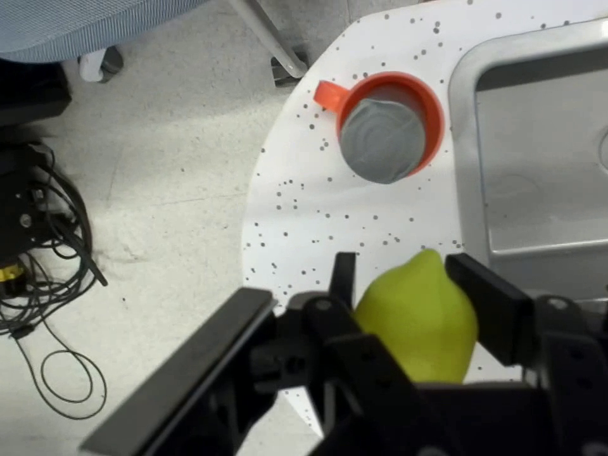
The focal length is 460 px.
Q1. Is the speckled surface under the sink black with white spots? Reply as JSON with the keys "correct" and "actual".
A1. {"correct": false, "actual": "The surface around the sink is white with dark grey spots."}

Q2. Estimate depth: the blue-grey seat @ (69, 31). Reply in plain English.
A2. Depth: 417 millimetres.

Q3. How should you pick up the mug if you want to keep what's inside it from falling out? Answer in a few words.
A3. Keep it upright and lift gently.

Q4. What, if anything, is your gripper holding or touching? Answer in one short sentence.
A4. A rounded yellow-green object is between my gripper's fingers.

